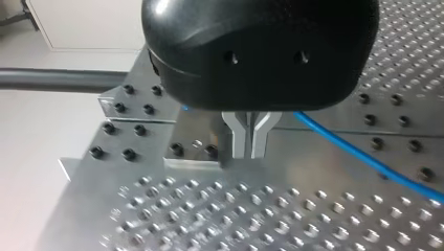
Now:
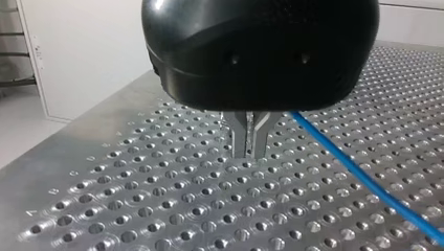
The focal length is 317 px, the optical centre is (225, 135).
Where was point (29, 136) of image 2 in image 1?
hidden
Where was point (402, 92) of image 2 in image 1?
out of view
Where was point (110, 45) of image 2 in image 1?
out of view
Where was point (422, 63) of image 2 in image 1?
out of view
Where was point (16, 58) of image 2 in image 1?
out of view
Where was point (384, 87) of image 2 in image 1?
out of view
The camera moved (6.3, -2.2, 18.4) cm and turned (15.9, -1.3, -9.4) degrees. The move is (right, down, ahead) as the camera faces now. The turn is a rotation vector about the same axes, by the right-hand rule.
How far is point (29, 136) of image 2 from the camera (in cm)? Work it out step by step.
Match in image 1: hidden, so can't triangulate
Estimated depth ≈ 148.1 cm
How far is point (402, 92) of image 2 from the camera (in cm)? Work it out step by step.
Match in image 1: out of view, so can't triangulate
Estimated depth ≈ 40.9 cm
